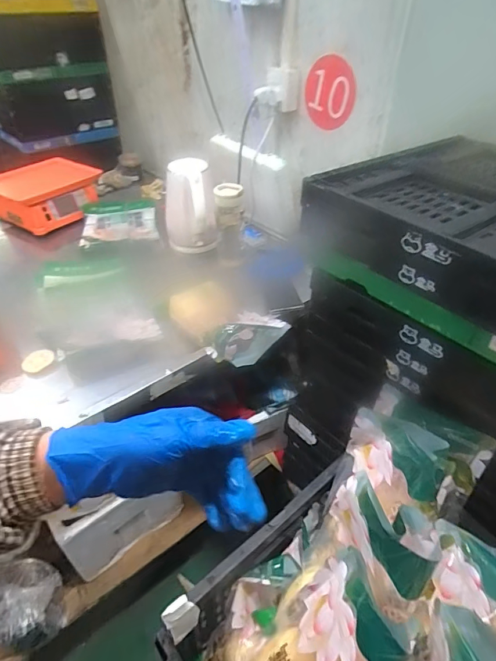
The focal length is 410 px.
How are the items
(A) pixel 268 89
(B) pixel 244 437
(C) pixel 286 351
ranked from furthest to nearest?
1. (C) pixel 286 351
2. (A) pixel 268 89
3. (B) pixel 244 437

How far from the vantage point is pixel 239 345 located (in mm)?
808

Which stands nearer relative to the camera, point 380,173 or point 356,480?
point 356,480

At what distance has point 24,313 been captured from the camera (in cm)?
102.5

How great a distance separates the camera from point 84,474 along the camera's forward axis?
0.319 meters

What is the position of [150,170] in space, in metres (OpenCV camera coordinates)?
(-0.431, -0.708, 1.818)

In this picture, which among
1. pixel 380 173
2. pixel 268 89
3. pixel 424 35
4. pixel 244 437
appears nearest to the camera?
pixel 244 437

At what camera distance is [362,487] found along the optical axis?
1.416ft

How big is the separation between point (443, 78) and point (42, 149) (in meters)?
1.861

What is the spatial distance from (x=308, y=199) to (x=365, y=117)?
0.492 metres

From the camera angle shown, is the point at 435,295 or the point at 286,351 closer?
the point at 435,295

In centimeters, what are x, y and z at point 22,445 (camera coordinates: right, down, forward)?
(-18.0, 9.2, 32.8)

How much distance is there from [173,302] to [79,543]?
0.574m

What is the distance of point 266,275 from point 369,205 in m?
0.621

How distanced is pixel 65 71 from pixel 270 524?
7.688ft

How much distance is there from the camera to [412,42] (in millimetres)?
789

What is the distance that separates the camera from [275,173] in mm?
1082

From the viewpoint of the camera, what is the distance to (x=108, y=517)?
3.098 feet

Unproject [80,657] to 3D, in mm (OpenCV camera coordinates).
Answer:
(-443, 863, 1086)

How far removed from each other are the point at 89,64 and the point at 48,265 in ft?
4.682

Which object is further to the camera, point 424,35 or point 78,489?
point 424,35

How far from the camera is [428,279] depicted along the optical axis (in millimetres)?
461

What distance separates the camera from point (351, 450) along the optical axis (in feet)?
1.857
